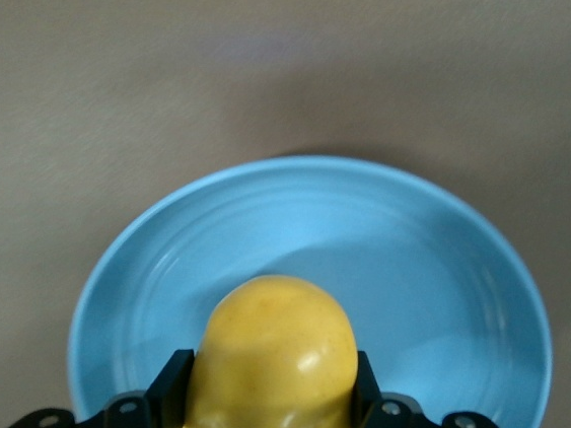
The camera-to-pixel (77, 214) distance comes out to 17.2 centimetres.
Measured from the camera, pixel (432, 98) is 15.4 centimetres away.
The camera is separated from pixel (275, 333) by 13.0 centimetres.
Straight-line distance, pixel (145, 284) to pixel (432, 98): 13.9 centimetres.
